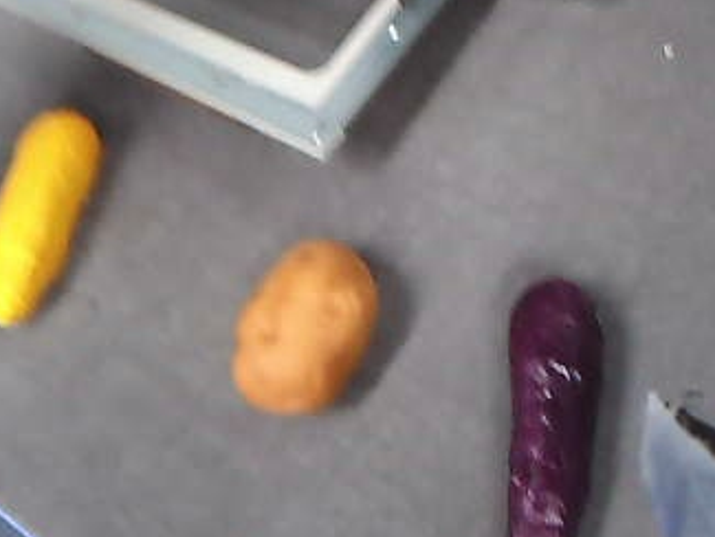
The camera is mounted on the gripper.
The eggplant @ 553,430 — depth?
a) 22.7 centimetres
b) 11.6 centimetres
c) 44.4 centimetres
c) 44.4 centimetres
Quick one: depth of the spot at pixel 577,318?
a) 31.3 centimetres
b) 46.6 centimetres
b) 46.6 centimetres
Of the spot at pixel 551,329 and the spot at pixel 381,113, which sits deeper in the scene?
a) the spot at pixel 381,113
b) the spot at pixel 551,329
a) the spot at pixel 381,113
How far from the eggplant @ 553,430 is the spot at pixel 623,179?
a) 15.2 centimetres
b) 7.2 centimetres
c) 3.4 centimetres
a) 15.2 centimetres
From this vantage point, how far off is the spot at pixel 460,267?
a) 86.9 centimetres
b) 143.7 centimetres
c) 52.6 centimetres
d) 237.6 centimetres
c) 52.6 centimetres
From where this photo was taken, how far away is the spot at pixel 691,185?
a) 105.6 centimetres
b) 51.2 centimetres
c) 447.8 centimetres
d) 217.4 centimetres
b) 51.2 centimetres
